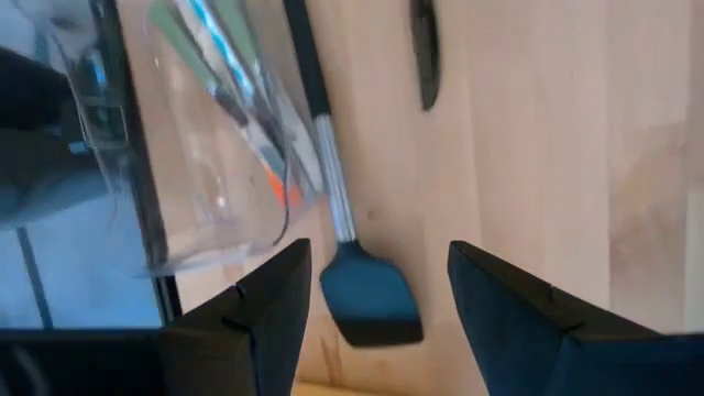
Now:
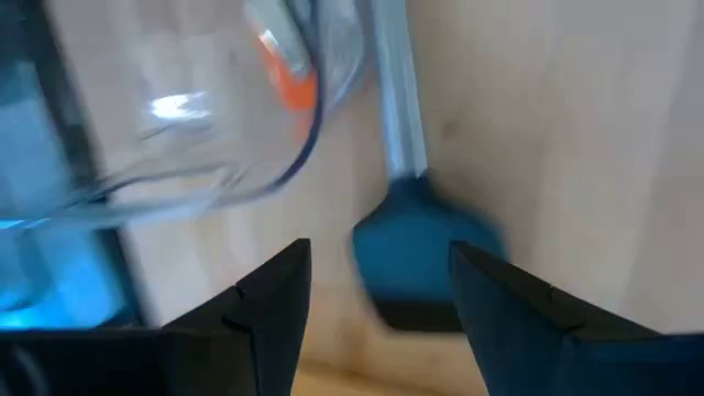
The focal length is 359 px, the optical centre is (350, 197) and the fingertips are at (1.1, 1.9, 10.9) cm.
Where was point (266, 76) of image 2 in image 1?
[269, 189]
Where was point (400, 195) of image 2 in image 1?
[346, 252]
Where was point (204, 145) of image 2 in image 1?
[233, 230]
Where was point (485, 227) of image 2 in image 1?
[401, 274]
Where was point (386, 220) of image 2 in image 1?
[338, 268]
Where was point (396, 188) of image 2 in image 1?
[342, 248]
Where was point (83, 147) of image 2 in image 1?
[157, 235]
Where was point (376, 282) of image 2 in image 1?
[339, 311]
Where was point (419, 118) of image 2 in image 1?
[349, 207]
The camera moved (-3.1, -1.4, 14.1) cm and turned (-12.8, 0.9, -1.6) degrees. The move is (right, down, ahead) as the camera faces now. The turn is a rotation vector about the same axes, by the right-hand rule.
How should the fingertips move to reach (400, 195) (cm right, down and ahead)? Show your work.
In image 1: (346, 252)
Lens distortion: small
With the camera's turn undone = (346, 252) rotated by (12.8, -0.9, 1.6) degrees = (340, 171)
Disparity in x = 340 - 400 = -60 px
Pixels from centre = 340 - 350 = -10 px
Depth = (focal length * move right - pixels from centre * move ahead) / disparity = (359 * (-3.1) - (-10) * 14.1) / (-60) = (-1112.9 - (-141)) / (-60) = -971.9 / (-60) = 16.2 cm
Right of the camera = (x - centre x) * depth / focal length = (400 - 350) * 16.2 / 359 = 2.3 cm
Down from the camera = (y - centre y) * depth / focal length = (195 - 197) * 16.2 / 359 = -0.1 cm
Offset = (right, down, depth) - fingertips = (2.3, -0.1, 16.2) - (1.1, 1.9, 10.9) = (1.2, -2.0, 5.3) cm
Between the fingers? no
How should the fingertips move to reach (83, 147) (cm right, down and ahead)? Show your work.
In image 1: (157, 235)
Lens distortion: small
With the camera's turn undone = (157, 235) rotated by (12.8, -0.9, 1.6) degrees = (149, 149)
Disparity in x = 149 - 83 = 66 px
Pixels from centre = 149 - 350 = -201 px
Depth = (focal length * move right - pixels from centre * move ahead) / disparity = (359 * (-3.1) - (-201) * 14.1) / 66 = (-1112.9 - (-2834.1)) / 66 = 1721.2 / 66 = 26.1 cm
Right of the camera ≈ -19.7 cm
Down from the camera ≈ -3.6 cm
Offset = (right, down, depth) - fingertips = (-19.7, -3.6, 26.1) - (1.1, 1.9, 10.9) = (-20.8, -5.5, 15.2) cm
Between the fingers? no
